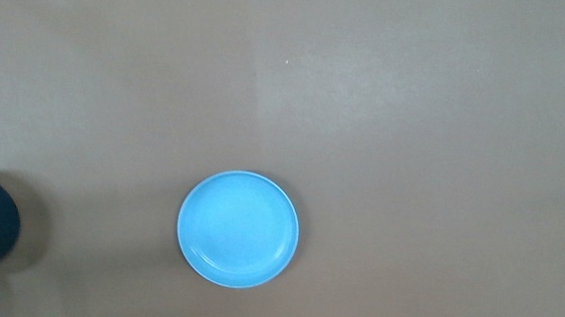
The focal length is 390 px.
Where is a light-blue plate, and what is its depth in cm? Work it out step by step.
Location: (237, 229)
Opposite edges: (177, 229), (299, 229)
Size in the image = 299 - 177 = 122 px
Real size ≈ 20.2 cm
Distance = focal length × real size / size in the image = 390 × 20.2 / 122 = 64.6 cm
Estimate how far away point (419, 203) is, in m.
0.672
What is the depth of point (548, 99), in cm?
65.0
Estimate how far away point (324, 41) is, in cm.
61.9
